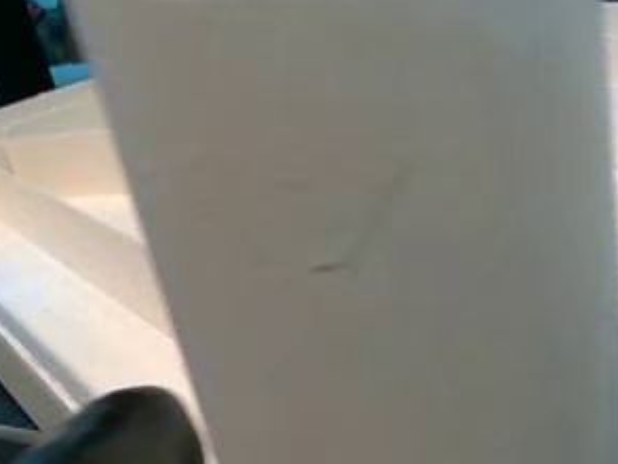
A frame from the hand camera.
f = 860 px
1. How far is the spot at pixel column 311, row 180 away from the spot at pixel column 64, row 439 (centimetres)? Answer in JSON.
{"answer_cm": 4.0}
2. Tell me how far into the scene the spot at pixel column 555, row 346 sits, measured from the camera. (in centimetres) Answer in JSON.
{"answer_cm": 7.0}
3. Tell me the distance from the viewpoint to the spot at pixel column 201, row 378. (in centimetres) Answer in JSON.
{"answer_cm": 7.7}
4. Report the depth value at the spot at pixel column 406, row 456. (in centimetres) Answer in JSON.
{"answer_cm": 7.1}
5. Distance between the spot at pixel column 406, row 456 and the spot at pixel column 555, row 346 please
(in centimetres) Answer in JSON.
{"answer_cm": 1.6}
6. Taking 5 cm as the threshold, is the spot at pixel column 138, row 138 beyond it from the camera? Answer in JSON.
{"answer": true}
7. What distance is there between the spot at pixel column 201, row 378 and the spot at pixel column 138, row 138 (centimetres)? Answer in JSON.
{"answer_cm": 2.3}
